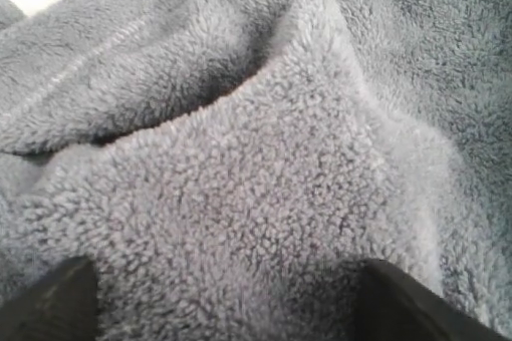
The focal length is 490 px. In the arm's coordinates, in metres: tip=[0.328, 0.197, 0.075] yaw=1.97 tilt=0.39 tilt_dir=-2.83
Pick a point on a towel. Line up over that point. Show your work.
Towel: pixel (228, 131)
Spot straight below the gripper: (228, 320)
Gap right in the picture ≈ 0.000 m
Gap up in the picture ≈ 0.046 m
Picture right, in the arm's axes = (cos(yaw), sin(yaw)) = (cos(1.97), sin(1.97)) = (-0.389, 0.921)
Picture up, in the arm's axes = (-sin(yaw), cos(yaw)) = (-0.921, -0.389)
Move = gap right × picture right + gap up × picture up = 0.000 × (-0.389, 0.921) + 0.046 × (-0.921, -0.389) = (-0.042, -0.018) m
Goal = tip + move = (0.328, 0.197) + (-0.042, -0.018) = (0.286, 0.179) m
Distance to move = √((-0.042)² + (-0.018)²) = 0.046 m
Lined up before the move (within 0.02 m)? 0.046 ≥ 0.02, so no
